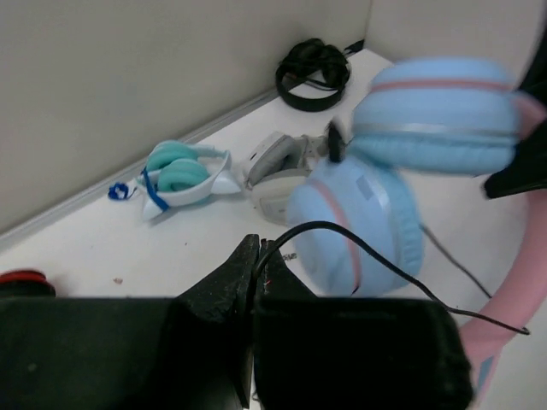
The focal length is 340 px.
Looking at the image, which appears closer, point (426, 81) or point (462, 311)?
point (426, 81)

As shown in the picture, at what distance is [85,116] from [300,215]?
0.506m

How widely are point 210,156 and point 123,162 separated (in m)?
0.189

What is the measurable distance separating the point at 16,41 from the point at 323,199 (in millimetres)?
481

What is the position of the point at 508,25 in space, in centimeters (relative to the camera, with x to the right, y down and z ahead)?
(43.2, -33.7, 61.2)

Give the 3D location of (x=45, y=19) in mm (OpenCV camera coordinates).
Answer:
(-294, -244, 429)

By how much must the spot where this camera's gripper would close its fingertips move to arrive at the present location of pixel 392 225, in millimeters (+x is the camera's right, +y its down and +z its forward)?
(61, -8, 6)

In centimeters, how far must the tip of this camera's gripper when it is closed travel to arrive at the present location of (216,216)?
43.7

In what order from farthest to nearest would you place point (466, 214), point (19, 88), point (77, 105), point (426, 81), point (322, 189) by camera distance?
point (466, 214), point (77, 105), point (19, 88), point (322, 189), point (426, 81)

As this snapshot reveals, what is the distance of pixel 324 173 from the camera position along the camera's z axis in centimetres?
18.1

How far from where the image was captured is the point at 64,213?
0.595 m

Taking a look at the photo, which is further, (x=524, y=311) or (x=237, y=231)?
(x=237, y=231)

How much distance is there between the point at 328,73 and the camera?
0.744 metres

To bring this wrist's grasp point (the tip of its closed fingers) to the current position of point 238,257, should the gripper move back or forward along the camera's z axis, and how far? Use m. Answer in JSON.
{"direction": "back", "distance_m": 0.035}

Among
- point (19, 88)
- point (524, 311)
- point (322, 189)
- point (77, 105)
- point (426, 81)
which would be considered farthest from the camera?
point (77, 105)

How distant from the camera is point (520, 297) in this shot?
23.4cm

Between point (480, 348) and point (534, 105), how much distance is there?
16.8 centimetres

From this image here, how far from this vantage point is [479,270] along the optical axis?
0.512 meters

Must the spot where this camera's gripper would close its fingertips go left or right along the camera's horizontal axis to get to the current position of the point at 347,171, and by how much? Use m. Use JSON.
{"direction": "right", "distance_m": 0.043}

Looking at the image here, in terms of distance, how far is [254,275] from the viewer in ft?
0.323

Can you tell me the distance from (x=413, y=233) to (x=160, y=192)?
46.1cm

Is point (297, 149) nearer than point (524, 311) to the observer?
No

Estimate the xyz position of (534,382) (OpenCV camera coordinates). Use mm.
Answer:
(333, 223, 425)

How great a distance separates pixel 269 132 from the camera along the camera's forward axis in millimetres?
692

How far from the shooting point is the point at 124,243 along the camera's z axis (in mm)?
551

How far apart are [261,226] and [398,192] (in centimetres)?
41.7

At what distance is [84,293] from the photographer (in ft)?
1.648
